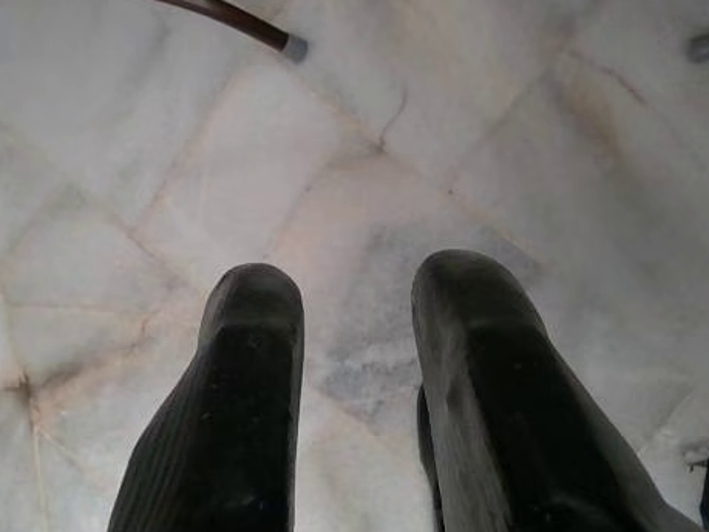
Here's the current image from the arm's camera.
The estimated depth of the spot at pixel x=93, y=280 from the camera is 27.7 in.
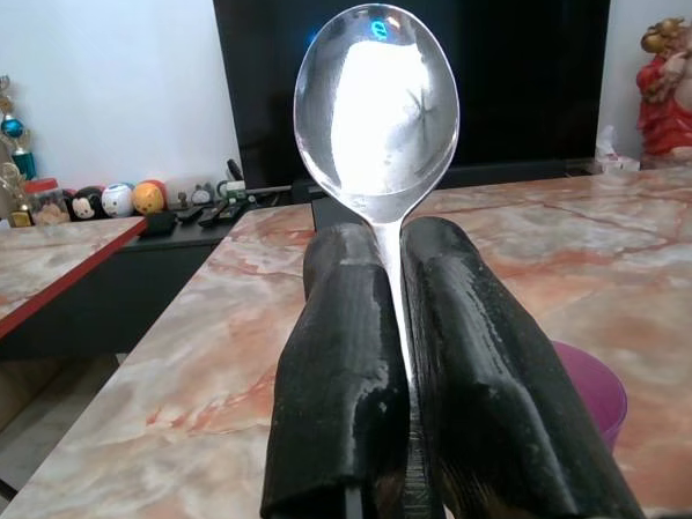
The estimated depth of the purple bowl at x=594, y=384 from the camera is 8.2 in.
